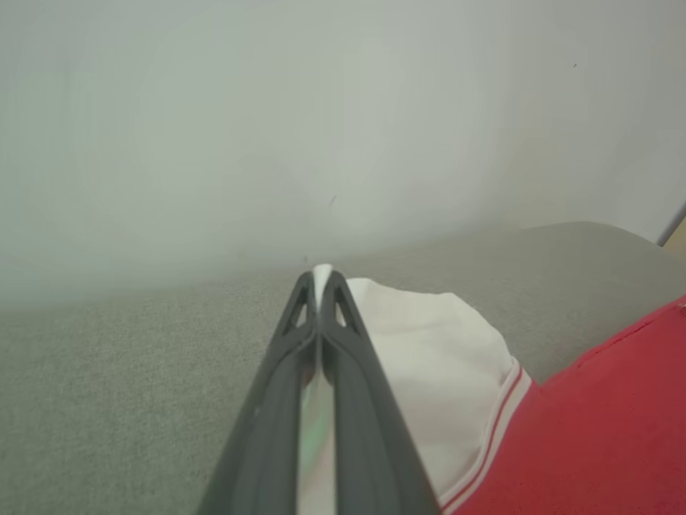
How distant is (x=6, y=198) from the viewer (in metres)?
0.284

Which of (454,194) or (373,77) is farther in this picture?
(454,194)

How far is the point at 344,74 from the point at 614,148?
2.059ft

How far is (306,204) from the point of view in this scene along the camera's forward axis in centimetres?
44.4

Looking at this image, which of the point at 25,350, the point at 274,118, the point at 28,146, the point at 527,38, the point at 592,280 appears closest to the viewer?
the point at 25,350

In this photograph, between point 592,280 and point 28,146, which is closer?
point 28,146

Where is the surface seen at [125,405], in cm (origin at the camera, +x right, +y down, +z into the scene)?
(-11.7, 8.0, 17.0)

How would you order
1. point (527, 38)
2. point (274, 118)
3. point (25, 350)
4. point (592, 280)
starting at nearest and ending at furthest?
point (25, 350) → point (274, 118) → point (592, 280) → point (527, 38)

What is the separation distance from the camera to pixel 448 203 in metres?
0.569

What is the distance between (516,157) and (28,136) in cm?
64.2

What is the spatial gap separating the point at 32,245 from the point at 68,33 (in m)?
0.198

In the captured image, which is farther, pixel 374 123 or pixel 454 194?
pixel 454 194

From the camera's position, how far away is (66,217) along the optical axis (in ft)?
1.036

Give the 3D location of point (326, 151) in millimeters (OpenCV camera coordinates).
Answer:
(-20, -128, 422)

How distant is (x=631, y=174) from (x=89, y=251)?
1.031 m

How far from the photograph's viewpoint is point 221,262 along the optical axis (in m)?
0.423

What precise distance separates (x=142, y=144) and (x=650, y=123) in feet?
3.036

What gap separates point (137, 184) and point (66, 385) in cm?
22.5

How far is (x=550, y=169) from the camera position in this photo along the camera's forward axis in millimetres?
651

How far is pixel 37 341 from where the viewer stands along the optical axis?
198 millimetres

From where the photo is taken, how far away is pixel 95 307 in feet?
0.786

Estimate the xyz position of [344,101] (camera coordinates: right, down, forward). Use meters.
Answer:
(0.001, -0.179, 0.402)

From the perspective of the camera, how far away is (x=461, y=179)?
55.8 cm
